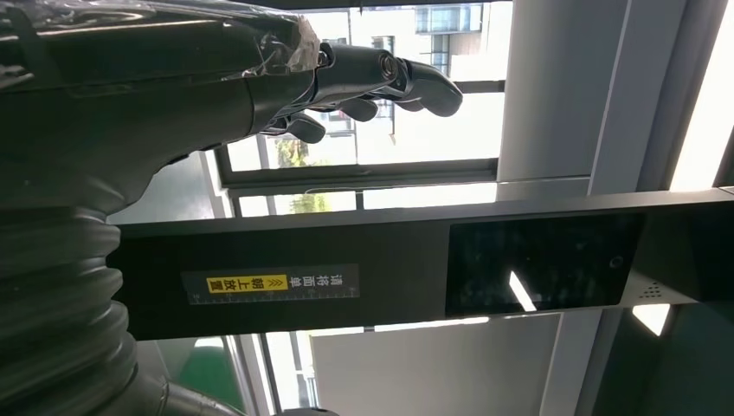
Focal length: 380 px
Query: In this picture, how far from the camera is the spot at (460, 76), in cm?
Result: Somewhere near 259.3 centimeters.
